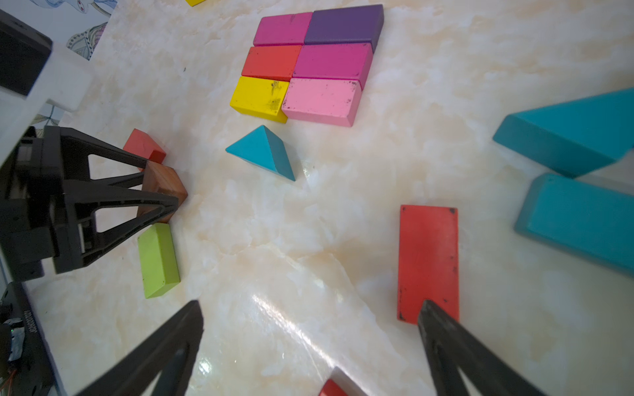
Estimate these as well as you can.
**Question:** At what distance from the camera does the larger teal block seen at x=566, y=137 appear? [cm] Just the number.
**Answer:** 9.9

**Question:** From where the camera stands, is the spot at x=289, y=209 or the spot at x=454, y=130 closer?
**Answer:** spot at x=454, y=130

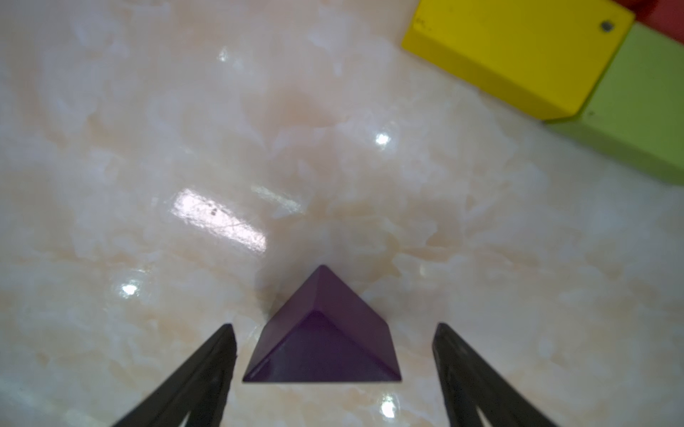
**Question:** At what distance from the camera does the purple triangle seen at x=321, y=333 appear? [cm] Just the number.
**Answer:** 8.2

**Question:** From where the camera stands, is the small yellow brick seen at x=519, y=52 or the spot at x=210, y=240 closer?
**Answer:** small yellow brick seen at x=519, y=52

